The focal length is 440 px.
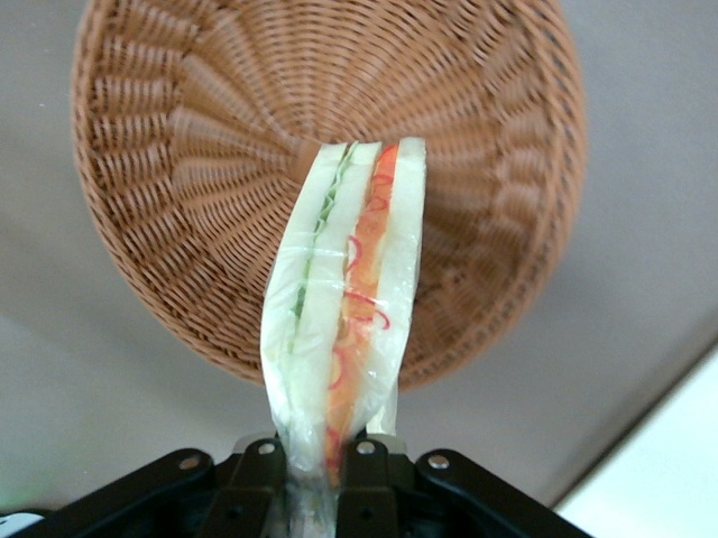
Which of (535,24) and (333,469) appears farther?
(535,24)

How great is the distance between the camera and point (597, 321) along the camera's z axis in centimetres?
28.7

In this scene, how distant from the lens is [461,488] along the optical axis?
99 mm

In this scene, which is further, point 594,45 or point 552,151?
point 594,45

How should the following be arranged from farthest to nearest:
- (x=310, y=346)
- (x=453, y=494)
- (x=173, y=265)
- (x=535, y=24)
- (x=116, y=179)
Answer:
1. (x=173, y=265)
2. (x=116, y=179)
3. (x=535, y=24)
4. (x=310, y=346)
5. (x=453, y=494)

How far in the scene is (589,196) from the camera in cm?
26.4

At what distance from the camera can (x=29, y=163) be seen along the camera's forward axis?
340 millimetres

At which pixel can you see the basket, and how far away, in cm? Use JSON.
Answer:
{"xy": [191, 168], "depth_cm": 30.0}

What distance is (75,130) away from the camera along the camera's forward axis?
0.862 ft

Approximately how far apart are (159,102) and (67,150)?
0.345ft

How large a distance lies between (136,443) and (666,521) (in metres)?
0.46

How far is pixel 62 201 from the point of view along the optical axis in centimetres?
34.5

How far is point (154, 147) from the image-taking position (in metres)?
0.29

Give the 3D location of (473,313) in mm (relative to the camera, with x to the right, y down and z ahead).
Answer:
(66, 23, 256)

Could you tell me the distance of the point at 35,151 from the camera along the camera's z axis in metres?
0.34

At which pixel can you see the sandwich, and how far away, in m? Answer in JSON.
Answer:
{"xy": [347, 303], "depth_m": 0.136}

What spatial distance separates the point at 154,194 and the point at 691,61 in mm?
331

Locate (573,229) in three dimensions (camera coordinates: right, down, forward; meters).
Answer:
(0.133, -0.029, 0.272)

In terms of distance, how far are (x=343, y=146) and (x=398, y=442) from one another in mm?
122
